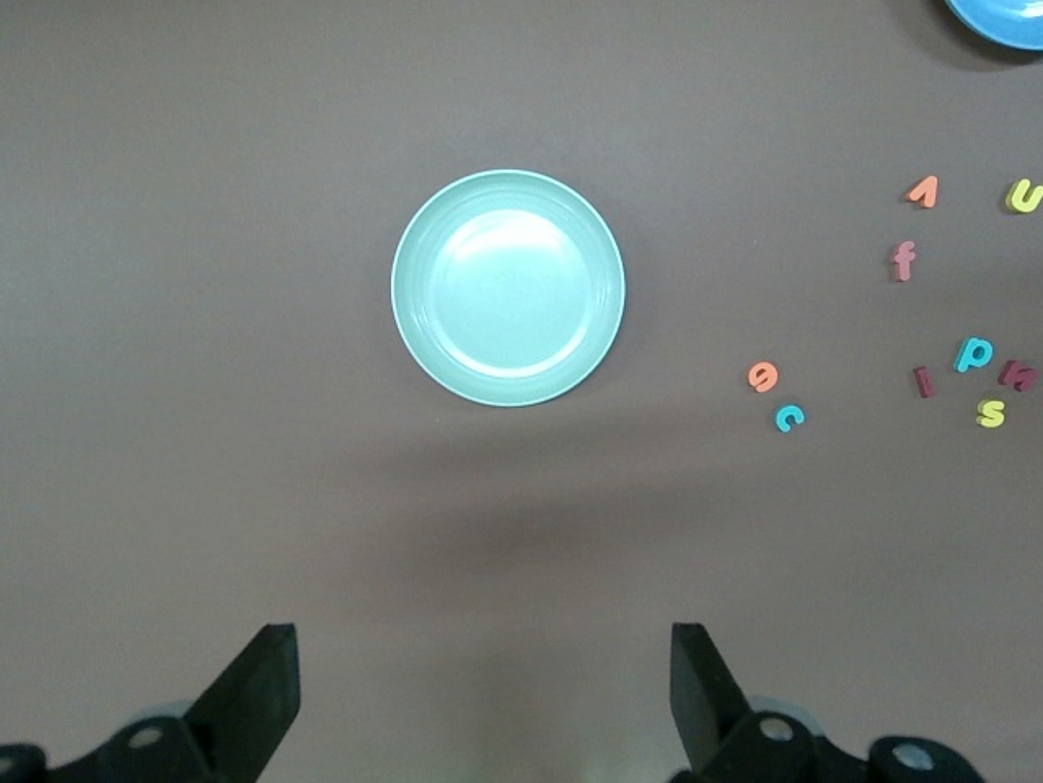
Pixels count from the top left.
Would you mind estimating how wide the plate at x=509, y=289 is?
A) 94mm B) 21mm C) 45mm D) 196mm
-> D) 196mm
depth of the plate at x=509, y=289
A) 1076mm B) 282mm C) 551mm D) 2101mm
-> C) 551mm
